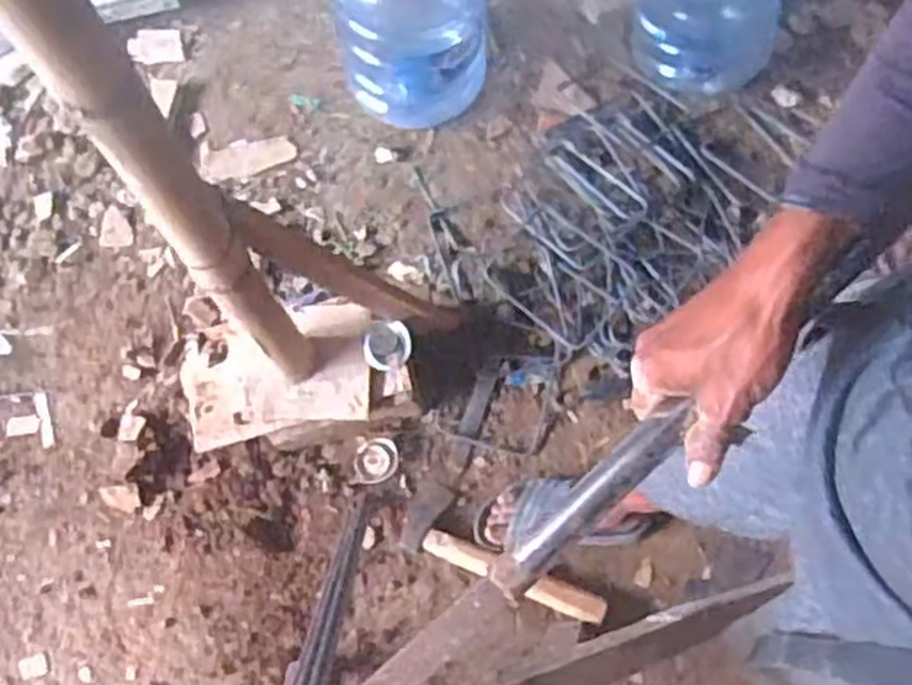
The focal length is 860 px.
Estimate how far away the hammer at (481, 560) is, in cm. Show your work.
Opposite edges: (422, 539), (605, 615)
Actual size across the view ≈ 31.5 cm
Apparent size = √((605 − 422)² + (615 − 539)²) = 198 px
Distance from the camera = focal length × actual size / apparent size = 860 × 31.5 / 198 = 136.8 cm
